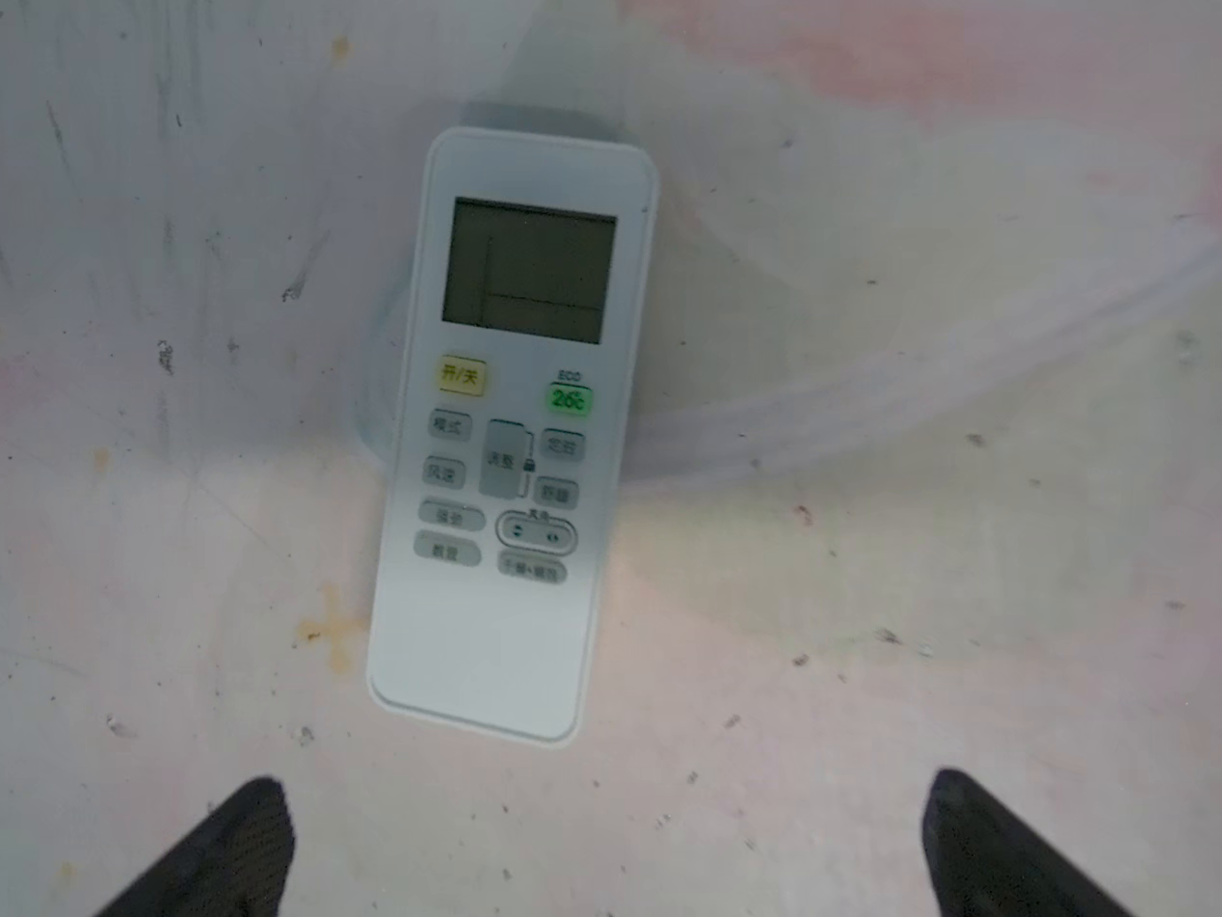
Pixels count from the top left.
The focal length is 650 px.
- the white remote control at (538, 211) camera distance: 14.9 centimeters
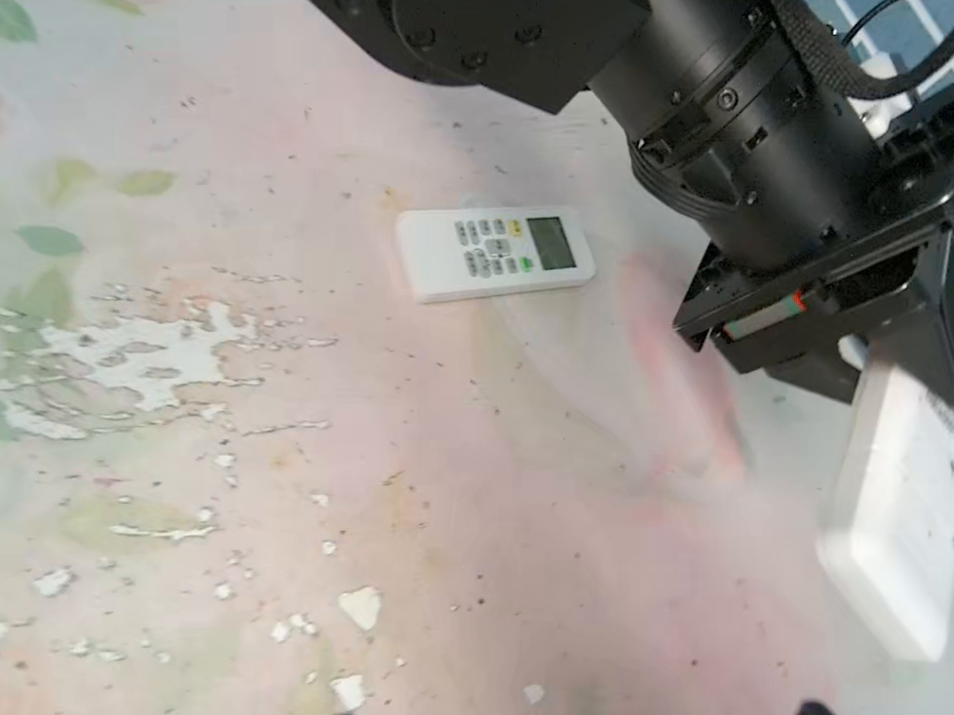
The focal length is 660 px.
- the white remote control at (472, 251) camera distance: 41.7 centimeters
